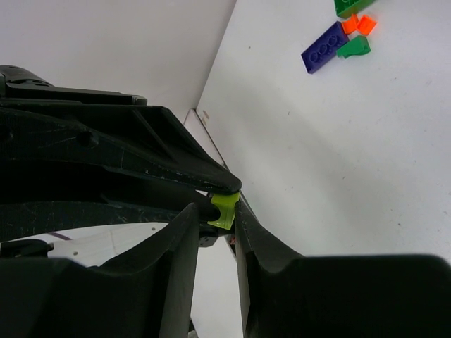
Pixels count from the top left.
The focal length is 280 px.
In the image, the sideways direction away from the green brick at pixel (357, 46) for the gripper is left.
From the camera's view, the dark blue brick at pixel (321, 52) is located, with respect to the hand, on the right.
